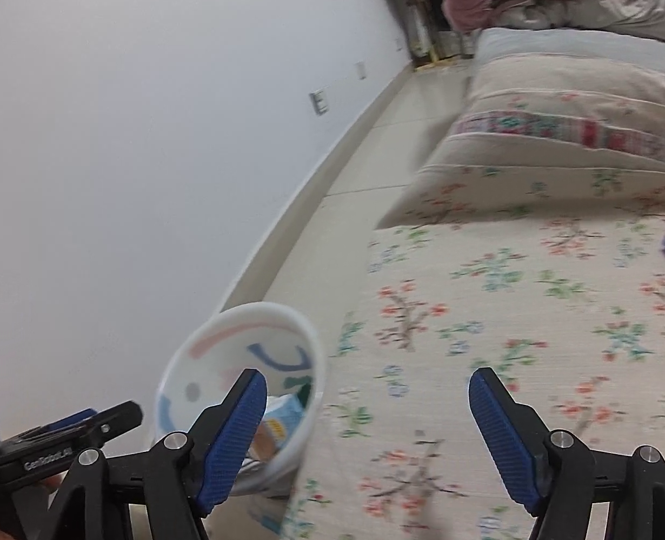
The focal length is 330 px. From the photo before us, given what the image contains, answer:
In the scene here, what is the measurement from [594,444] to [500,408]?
0.354 ft

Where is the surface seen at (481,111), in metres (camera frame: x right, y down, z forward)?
(0.122, -0.137, 0.239)

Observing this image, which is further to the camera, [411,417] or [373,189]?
[373,189]

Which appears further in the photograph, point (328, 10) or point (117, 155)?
point (328, 10)

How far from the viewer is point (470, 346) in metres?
0.193

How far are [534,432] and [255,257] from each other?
0.810 meters

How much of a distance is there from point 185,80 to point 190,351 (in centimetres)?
63.4

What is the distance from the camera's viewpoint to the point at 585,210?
0.221 metres

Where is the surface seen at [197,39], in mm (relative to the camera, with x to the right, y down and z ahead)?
(-351, -570, 633)

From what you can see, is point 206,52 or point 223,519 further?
point 206,52

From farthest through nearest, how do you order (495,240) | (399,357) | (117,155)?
(117,155) → (495,240) → (399,357)

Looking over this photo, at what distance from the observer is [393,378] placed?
19.8cm

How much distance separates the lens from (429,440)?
161mm

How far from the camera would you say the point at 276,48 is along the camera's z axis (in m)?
0.890

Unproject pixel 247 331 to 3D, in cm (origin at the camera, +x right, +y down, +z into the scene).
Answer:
(-9.2, 6.4, 34.7)

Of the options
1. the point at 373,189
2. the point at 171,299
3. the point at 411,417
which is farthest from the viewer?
the point at 373,189

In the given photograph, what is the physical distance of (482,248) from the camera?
24.5 centimetres

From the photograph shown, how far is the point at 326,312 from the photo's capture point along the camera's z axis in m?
0.725

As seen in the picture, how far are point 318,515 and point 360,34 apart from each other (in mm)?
1877

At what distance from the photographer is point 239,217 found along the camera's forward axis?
0.799 metres

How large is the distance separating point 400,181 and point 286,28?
683 millimetres

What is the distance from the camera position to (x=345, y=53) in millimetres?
1281

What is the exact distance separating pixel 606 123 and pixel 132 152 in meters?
0.716
